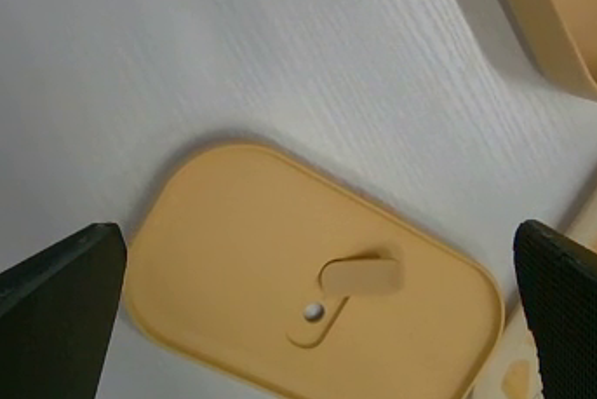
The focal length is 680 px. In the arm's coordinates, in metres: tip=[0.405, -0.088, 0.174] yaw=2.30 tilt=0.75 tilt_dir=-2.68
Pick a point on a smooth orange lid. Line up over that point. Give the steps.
Smooth orange lid: pixel (246, 311)
Going straight down, the gripper lands at: (233, 144)
Error right in the image ~ 0.004 m
Error up in the image ~ -0.078 m
Image right, in the arm's axes = (cos(yaw), sin(yaw)) = (cos(2.30), sin(2.30)) = (-0.666, 0.746)
Image up, in the arm's axes = (-sin(yaw), cos(yaw)) = (-0.746, -0.666)
Move = error right * image right + error up * image up = 0.004 * (-0.666, 0.746) + (-0.078) * (-0.746, -0.666) = (0.056, 0.055) m
Goal = tip + move = (0.405, -0.088) + (0.056, 0.055) = (0.461, -0.033) m
Distance to move = sqrt(0.056**2 + 0.055**2) = 0.078 m
Lined up already (within 0.02 m)? 0.078 >= 0.02, so no
